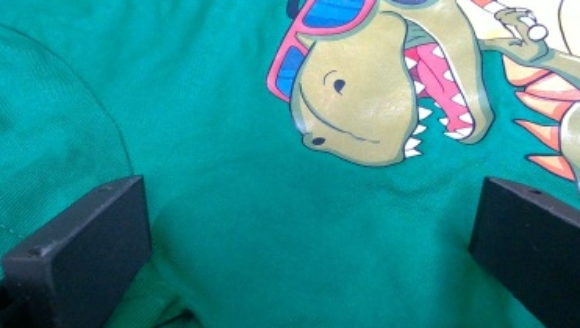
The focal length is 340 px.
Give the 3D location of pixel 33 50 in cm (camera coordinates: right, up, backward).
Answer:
(-9.7, 4.3, -12.4)

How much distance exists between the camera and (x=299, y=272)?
0.090 metres

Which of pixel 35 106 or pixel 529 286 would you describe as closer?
pixel 529 286

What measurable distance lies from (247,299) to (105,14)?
0.412ft

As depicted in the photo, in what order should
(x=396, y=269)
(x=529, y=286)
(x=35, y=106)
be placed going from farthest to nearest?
1. (x=35, y=106)
2. (x=396, y=269)
3. (x=529, y=286)

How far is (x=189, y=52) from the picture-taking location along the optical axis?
0.416 ft

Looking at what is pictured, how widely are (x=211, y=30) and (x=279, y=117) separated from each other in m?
0.050

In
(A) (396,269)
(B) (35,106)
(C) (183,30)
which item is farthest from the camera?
(C) (183,30)

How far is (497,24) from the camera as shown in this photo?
0.139 meters

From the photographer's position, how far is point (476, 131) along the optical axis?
11.4 centimetres

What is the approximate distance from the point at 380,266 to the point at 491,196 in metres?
0.033

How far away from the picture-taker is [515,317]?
7.7 centimetres

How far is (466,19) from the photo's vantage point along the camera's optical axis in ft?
0.459

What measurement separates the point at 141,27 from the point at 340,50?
0.079 m

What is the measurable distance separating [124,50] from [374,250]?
114 mm

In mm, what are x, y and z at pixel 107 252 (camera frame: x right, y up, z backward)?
(-36, -17, -65)

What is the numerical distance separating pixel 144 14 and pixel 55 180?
0.081 metres

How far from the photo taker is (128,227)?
7.3 cm

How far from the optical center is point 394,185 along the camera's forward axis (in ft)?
0.339

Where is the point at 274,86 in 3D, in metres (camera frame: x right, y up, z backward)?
(-0.006, 0.028, -0.121)

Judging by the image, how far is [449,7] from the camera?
0.143m

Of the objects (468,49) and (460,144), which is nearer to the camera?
(460,144)
